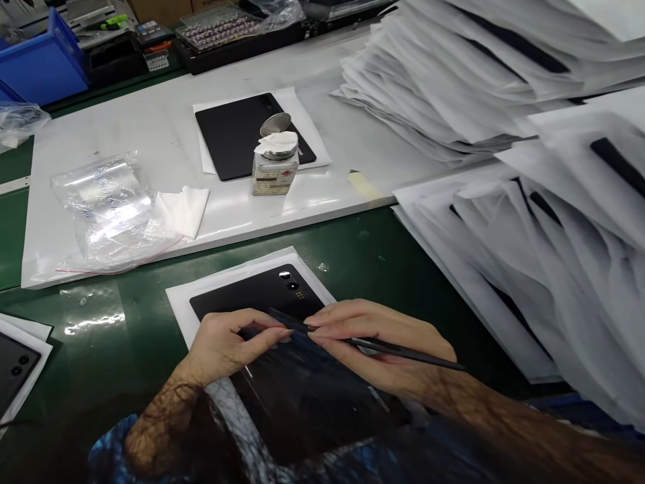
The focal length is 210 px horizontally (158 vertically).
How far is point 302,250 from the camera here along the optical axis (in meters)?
0.358

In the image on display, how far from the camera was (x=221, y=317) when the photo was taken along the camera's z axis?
20.9 cm

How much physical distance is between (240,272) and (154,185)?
0.240m

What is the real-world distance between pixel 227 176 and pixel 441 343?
32.9 cm

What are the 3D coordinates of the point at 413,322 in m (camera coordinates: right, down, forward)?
(0.058, 0.078, 0.217)

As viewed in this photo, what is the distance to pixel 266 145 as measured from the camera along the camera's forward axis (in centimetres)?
23.5

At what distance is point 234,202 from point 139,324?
28.8 centimetres

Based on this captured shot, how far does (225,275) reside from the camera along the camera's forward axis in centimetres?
28.6

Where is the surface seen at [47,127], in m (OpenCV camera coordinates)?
(-0.587, -0.370, 0.258)

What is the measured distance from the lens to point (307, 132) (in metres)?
0.390

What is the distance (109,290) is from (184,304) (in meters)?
0.136

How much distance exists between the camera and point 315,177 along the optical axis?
0.372m

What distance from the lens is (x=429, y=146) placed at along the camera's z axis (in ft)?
1.407

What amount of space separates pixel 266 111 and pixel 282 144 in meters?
0.245

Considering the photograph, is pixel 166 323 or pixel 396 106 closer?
pixel 166 323

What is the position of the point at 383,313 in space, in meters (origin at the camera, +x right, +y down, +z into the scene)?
(0.040, 0.071, 0.211)

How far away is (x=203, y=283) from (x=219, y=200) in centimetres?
17.1

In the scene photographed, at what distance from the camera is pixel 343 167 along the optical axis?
15.31 inches

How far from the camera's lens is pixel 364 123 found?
443 mm
